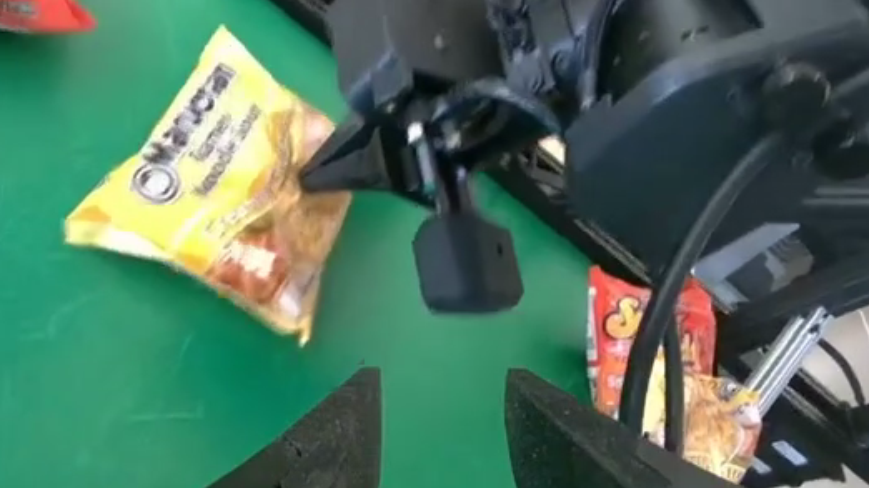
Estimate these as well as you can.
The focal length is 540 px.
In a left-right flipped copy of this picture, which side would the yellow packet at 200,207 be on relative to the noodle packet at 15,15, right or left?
left
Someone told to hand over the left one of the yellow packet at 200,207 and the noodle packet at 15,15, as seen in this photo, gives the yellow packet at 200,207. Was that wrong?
yes
